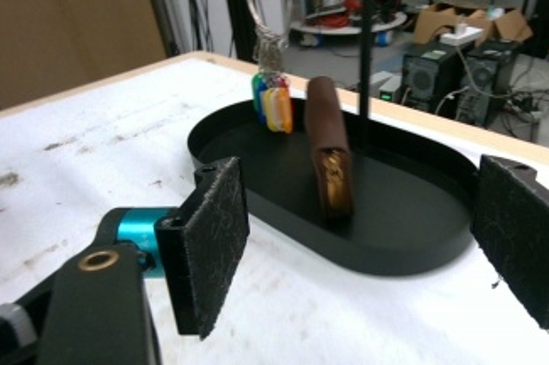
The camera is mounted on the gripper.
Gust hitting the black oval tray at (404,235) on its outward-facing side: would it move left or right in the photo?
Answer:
left
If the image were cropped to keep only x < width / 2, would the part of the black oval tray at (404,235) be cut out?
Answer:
yes
